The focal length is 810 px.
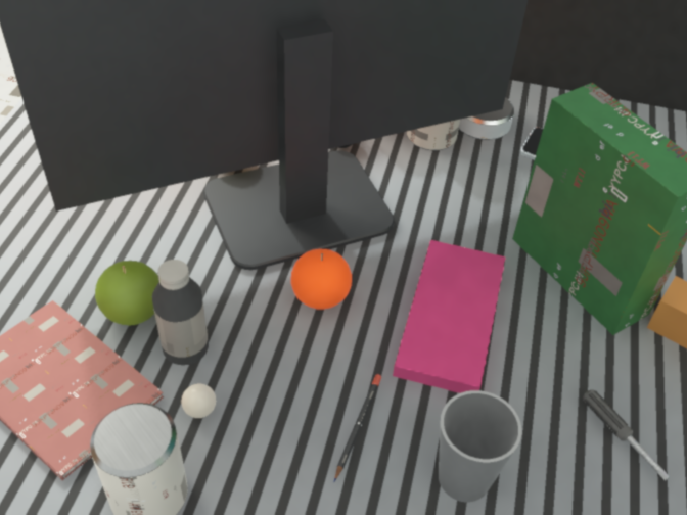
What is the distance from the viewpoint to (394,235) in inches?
41.52

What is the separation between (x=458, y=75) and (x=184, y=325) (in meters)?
0.460

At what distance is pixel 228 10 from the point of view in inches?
32.64

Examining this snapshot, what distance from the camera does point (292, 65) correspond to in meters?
0.875

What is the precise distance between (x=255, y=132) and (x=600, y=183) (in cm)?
39.6

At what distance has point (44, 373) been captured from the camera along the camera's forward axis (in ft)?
2.883

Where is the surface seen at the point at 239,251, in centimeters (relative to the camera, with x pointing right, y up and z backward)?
(-12.8, 0.7, -101.0)

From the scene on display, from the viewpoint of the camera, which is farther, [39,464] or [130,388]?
[130,388]

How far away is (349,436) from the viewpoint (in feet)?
2.794

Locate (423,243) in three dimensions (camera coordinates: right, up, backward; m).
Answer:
(0.104, 0.018, -1.047)

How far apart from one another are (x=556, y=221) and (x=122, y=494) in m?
0.570

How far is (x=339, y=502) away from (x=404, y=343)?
0.637 feet

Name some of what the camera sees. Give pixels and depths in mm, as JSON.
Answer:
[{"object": "box", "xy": [451, 319], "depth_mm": 937}, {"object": "ball", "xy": [198, 401], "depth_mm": 836}, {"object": "pencil", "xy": [357, 426], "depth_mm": 852}, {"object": "bottle", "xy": [180, 314], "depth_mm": 840}]

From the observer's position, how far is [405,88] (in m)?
0.997

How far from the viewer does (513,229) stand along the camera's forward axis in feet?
3.517

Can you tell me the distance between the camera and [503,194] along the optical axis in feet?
3.666

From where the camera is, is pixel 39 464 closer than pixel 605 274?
Yes
